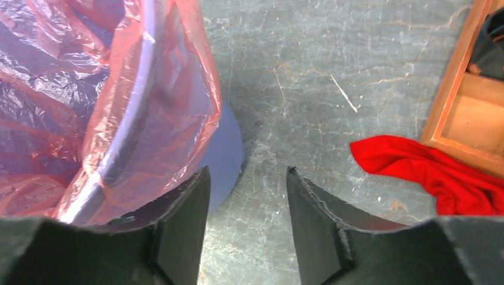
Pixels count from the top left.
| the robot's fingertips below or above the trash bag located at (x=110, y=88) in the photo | below |
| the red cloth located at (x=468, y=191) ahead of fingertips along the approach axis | 55 millimetres |
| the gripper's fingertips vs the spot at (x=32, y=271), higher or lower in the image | higher |
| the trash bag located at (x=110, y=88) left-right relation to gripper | left |
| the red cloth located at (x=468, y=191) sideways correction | right 242 millimetres |
